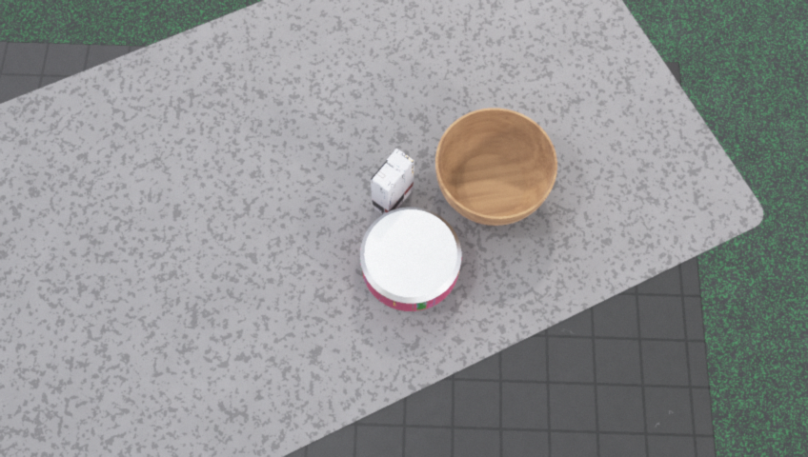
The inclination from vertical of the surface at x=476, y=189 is 90 deg.
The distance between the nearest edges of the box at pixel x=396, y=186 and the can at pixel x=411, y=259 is 0.004 m.
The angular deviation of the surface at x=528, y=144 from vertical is 23 deg.
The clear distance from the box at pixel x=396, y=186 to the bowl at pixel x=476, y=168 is 0.018 m.
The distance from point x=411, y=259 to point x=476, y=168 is 0.120 m.
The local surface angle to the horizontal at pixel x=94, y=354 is 0 deg.
